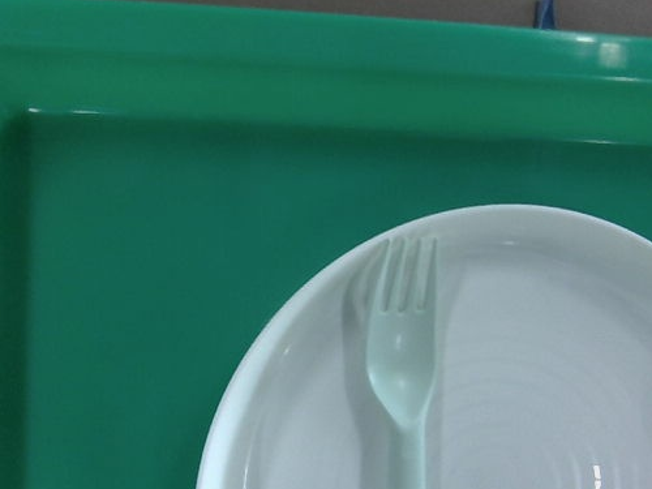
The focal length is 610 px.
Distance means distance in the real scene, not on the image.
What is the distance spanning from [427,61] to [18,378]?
156 mm

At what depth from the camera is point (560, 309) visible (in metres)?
0.197

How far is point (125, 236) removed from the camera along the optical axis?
19.5cm

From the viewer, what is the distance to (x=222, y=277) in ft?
0.644

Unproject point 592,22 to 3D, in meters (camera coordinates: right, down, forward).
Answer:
(0.092, -0.077, 0.209)

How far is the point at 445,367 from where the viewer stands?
0.194 meters

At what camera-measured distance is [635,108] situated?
0.614 ft

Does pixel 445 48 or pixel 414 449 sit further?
pixel 414 449

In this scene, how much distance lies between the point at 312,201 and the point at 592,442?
123 mm

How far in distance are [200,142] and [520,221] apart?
0.104 m

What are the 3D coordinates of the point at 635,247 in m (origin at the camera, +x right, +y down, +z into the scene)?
(0.097, 0.001, 0.185)

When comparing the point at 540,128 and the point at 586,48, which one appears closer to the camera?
the point at 586,48

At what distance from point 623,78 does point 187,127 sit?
0.436 ft

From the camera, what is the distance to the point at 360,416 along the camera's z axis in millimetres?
191

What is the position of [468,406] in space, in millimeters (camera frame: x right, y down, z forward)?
(47, 53, 194)

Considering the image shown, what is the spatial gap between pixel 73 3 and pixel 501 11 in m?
0.134

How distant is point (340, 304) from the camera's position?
7.36 inches

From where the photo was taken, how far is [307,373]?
0.619ft

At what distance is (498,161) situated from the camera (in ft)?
0.667

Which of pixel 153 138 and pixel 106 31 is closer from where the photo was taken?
pixel 106 31

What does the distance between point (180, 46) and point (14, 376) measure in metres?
0.112
